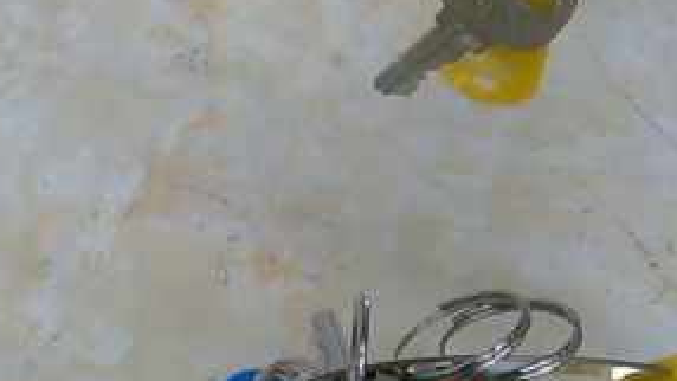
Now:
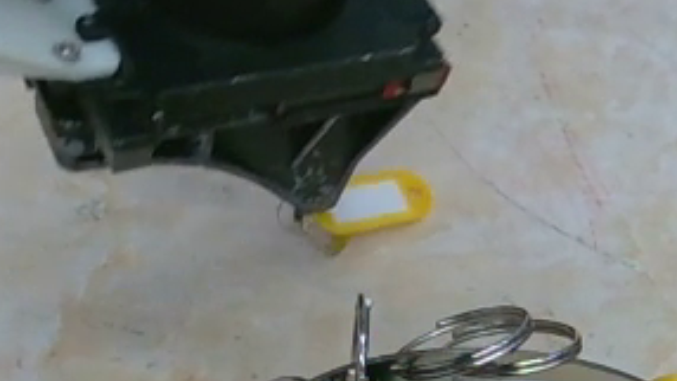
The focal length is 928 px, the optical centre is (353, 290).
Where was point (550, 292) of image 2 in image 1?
[675, 228]
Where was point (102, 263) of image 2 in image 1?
[194, 120]
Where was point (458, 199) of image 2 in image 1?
[589, 109]
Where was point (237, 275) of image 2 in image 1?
[337, 155]
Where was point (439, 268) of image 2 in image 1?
[557, 182]
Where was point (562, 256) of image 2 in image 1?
out of view
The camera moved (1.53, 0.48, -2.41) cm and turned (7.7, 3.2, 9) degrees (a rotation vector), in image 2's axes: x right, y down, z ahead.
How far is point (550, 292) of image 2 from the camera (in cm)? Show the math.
Same point in image 1: (675, 228)
Lens distortion: small
Corrected for the turn = (675, 228) rotated by (-7.7, -3.2, -9) degrees = (614, 308)
Disparity in x = 614 - 550 = 64 px
Pixels from centre = 614 - 353 = 261 px
Depth = (focal length * move right - pixels from centre * move ahead) / disparity = (928 * 1.53 - 261 * (-2.41)) / 64 = (1419.84 - (-629.01)) / 64 = 2048.85 / 64 = 32.0 cm
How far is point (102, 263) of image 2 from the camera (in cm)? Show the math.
Same point in image 1: (194, 120)
Lens distortion: small
Corrected for the turn = (194, 120) rotated by (-7.7, -3.2, -9) degrees = (128, 276)
Disparity in x = 128 - 102 = 26 px
Pixels from centre = 128 - 353 = -225 px
Depth = (focal length * move right - pixels from centre * move ahead) / disparity = (928 * 1.53 - (-225) * (-2.41)) / 26 = (1419.84 - 542.25) / 26 = 877.59 / 26 = 33.8 cm
